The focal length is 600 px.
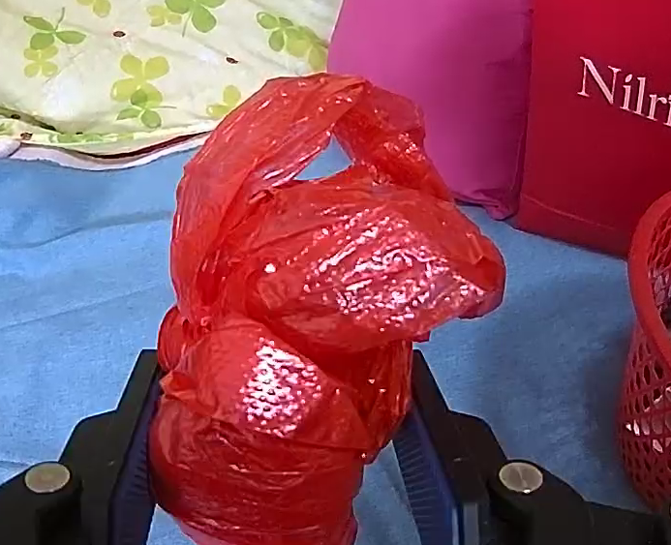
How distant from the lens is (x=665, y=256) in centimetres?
35.5

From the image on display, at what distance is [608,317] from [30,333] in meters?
0.52

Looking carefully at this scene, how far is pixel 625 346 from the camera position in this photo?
0.43m

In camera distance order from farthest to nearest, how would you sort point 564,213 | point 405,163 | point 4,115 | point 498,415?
point 4,115 > point 564,213 > point 498,415 > point 405,163

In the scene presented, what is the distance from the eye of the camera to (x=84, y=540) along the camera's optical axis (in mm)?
67

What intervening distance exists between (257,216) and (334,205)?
0.01 metres

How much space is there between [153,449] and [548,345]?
1.336ft

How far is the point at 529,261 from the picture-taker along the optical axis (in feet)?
1.71

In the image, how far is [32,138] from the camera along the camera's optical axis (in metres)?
0.73

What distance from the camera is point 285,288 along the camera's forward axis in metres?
0.09

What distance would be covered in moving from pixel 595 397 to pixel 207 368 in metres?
0.39

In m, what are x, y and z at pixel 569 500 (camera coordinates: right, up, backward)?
(0.034, -0.033, -0.075)

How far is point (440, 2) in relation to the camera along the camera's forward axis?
54.6 cm

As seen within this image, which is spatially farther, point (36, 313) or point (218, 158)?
point (36, 313)

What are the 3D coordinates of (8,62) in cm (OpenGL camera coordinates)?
(-50.3, 31.9, -77.7)

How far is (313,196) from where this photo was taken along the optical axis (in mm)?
95

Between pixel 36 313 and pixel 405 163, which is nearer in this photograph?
pixel 405 163

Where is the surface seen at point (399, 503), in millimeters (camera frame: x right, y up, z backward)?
(42, -145, -353)

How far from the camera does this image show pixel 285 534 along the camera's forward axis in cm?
9.5

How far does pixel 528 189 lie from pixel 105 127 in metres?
0.63

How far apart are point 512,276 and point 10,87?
0.77 metres

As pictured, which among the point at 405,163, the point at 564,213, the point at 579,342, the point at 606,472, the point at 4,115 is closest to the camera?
the point at 405,163

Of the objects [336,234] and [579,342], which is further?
[579,342]
